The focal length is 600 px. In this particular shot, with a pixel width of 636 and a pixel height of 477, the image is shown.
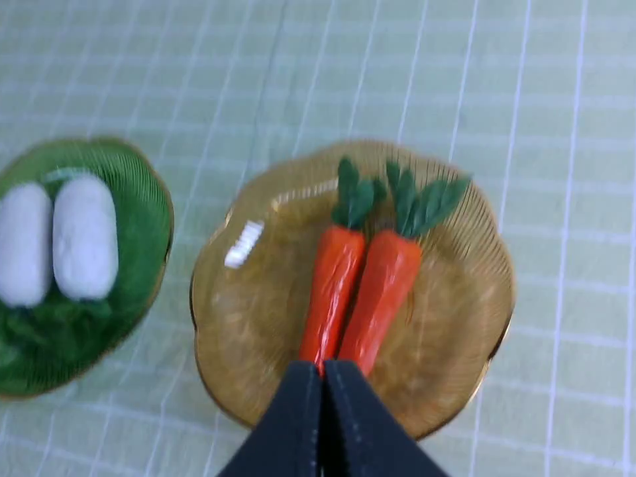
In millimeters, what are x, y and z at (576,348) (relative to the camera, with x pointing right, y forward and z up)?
(184, 433, -78)

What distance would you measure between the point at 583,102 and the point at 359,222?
0.704 ft

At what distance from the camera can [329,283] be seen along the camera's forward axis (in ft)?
1.517

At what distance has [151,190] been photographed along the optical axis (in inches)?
21.34

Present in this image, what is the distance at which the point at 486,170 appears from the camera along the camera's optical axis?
508 mm

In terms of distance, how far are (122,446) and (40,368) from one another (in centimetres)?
10.9

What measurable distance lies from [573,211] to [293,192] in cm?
22.2

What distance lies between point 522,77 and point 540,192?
113mm

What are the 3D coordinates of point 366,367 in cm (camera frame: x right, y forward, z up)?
(3.6, 44.4, -9.5)

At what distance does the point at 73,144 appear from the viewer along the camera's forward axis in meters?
0.581

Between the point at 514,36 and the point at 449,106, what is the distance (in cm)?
9.0

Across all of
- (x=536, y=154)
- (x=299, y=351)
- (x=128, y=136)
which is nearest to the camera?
(x=299, y=351)

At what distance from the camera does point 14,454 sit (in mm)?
494

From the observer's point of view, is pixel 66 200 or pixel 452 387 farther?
pixel 66 200

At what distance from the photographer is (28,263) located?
528 millimetres

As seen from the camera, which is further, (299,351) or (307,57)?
(307,57)

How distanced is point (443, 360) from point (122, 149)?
34.7 centimetres

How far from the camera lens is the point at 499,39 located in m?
0.557

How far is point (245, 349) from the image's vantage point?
1.580ft

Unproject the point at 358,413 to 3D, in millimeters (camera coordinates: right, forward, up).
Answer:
(6, 92, -27)

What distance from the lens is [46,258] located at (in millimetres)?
542

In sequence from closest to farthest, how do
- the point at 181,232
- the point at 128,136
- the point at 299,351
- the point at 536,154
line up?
the point at 299,351
the point at 536,154
the point at 181,232
the point at 128,136

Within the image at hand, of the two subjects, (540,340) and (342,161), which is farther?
(342,161)
